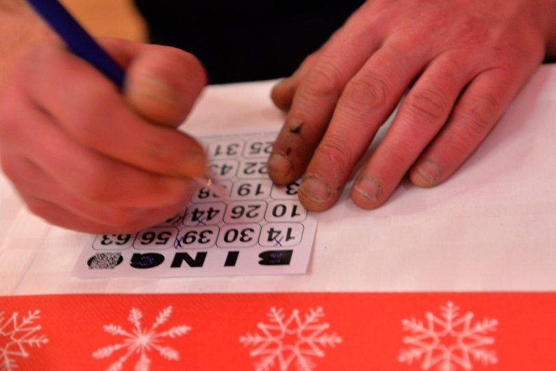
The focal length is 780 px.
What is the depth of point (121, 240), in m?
0.33
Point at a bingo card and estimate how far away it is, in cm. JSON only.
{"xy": [217, 224], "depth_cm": 32.2}
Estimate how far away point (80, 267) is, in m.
0.32
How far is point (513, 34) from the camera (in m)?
0.34
